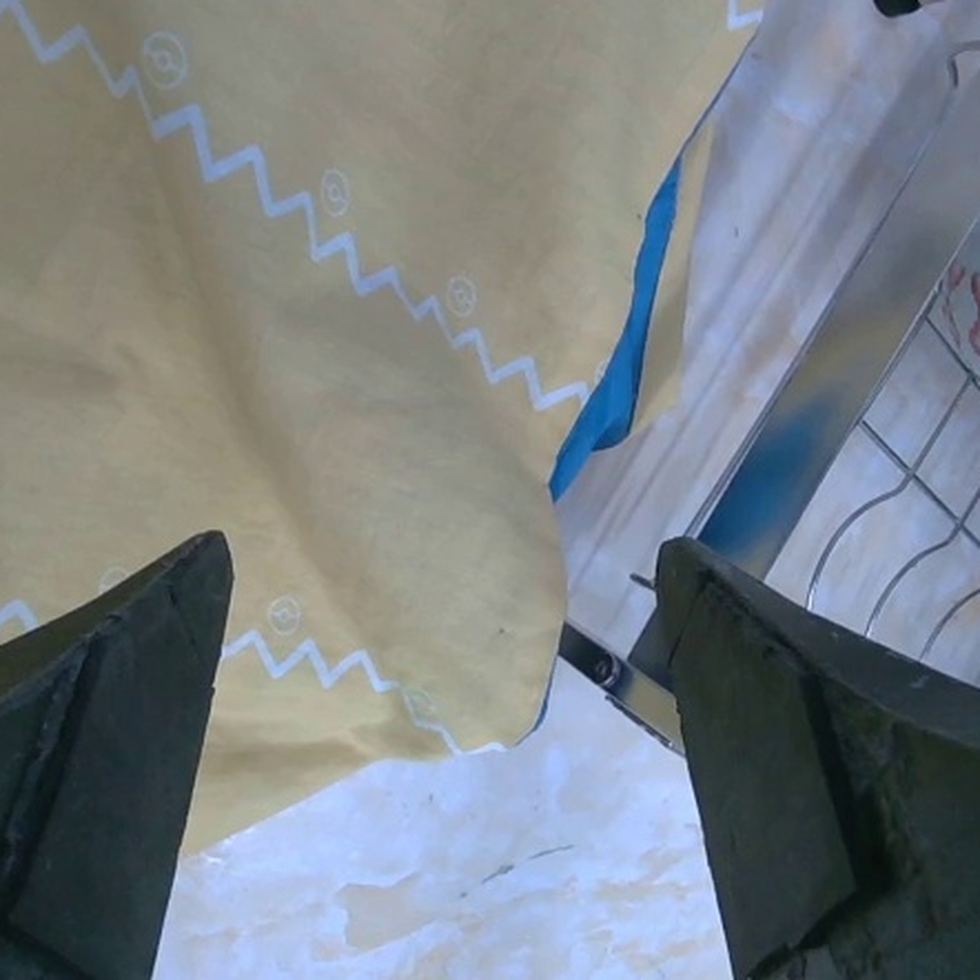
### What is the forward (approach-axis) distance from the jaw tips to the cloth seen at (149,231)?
Roughly 9.6 cm.

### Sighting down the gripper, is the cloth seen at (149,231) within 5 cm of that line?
Nope

